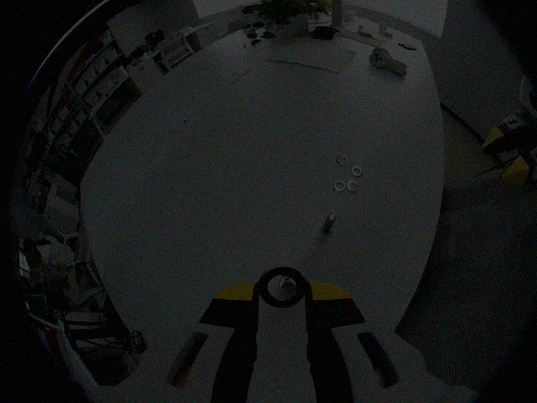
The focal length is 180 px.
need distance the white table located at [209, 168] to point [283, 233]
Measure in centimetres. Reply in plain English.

The direct distance between the white table located at [209, 168] and point [283, 233] works out to 18.8 cm.

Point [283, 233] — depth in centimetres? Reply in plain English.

Measured from the camera, point [283, 233] is 25.7 cm away.

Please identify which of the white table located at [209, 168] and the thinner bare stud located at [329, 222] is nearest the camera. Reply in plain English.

Out of the white table located at [209, 168] and the thinner bare stud located at [329, 222], closest to the camera is the thinner bare stud.

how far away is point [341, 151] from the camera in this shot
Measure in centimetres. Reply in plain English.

The distance from the camera to point [341, 151] is 29.3 cm.

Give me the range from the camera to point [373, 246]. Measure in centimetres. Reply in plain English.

The distance from the camera to point [373, 246] is 22.9 cm.

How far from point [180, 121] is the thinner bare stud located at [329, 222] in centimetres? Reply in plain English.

Measured in 3D, the distance from the thinner bare stud located at [329, 222] to point [180, 121] is 45.7 cm.

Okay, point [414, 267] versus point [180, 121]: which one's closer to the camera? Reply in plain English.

Between point [414, 267] and point [180, 121], the lens is nearest to point [414, 267].

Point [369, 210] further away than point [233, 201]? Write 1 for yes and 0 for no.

0

